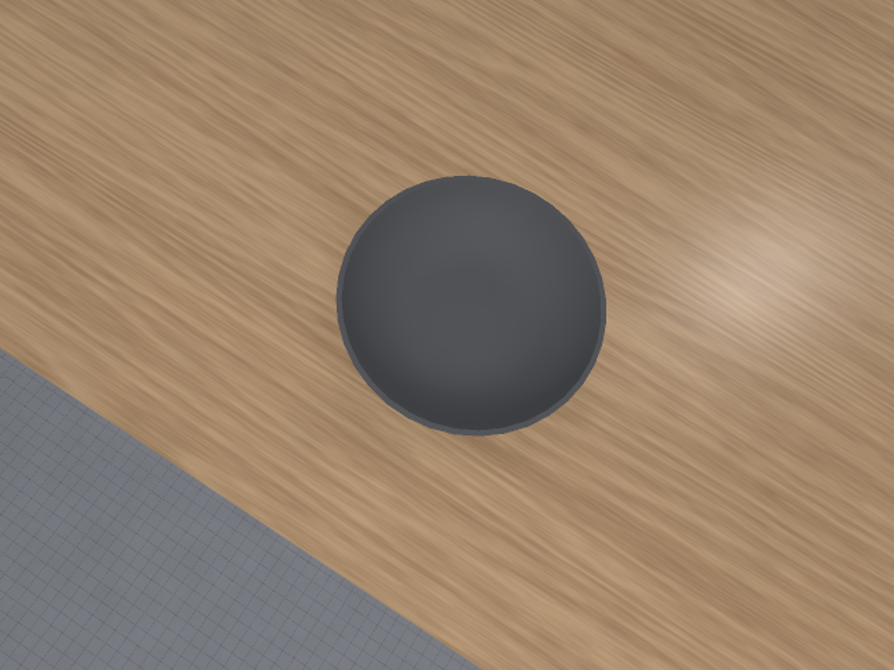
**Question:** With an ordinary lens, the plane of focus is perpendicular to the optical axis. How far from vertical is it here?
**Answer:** 74 degrees

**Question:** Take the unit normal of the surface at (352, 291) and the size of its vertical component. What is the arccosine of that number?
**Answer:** 63 degrees

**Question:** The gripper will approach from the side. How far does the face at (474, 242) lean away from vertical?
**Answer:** 58 degrees

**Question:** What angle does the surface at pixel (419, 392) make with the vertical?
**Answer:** 47 degrees

